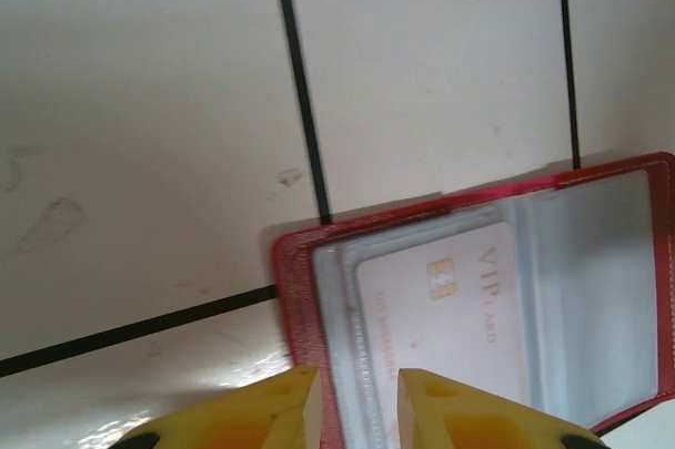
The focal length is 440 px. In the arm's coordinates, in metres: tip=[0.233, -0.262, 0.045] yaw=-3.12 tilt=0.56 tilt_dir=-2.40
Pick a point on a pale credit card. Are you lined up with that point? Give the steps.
Pale credit card: at (444, 315)
Where the gripper would land: (311, 342)
Error right in the picture ≈ 0.042 m
Error up in the picture ≈ 0.004 m
Picture right, in the arm's axes = (cos(yaw), sin(yaw)) = (cos(-3.12), sin(-3.12)) = (-1.000, -0.022)
Picture up, in the arm's axes = (-sin(yaw), cos(yaw)) = (0.022, -1.000)
Move = error right · picture right + error up · picture up = 0.042 · (-1.000, -0.022) + 0.004 · (0.022, -1.000) = (-0.042, -0.005) m
New position = tip + move = (0.233, -0.262) + (-0.042, -0.005) = (0.191, -0.267) m
Length of the move = √((-0.042)² + (-0.005)²) = 0.042 m
Lined up (within 0.02 m)? 0.042 ≥ 0.02, so no
